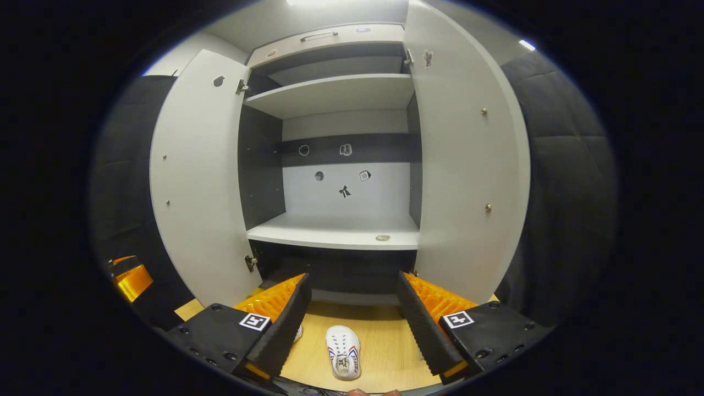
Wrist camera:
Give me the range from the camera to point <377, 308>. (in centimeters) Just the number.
48.4
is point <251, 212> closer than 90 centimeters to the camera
yes
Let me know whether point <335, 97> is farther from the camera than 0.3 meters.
yes
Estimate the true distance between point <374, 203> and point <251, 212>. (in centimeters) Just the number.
41.7
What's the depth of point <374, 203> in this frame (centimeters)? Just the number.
62.0
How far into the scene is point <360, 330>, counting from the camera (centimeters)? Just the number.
38.0
